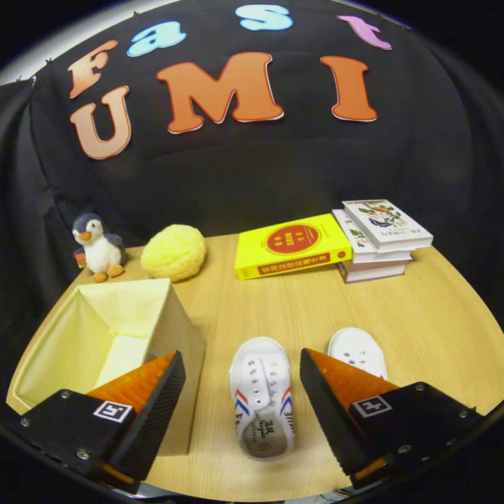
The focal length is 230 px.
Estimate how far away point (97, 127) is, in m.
0.576
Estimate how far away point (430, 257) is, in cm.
45.6
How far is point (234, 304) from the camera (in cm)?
44.9
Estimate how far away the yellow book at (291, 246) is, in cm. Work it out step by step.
Real size ≈ 25.7 cm
Opposite edges: (236, 258), (345, 235)
Size in the image = √((345 − 236)² + (258 − 235)²) = 111 px
Distance from the camera = focal length × real size ÷ size in the image = 230 × 25.7 ÷ 111 = 53.3 cm
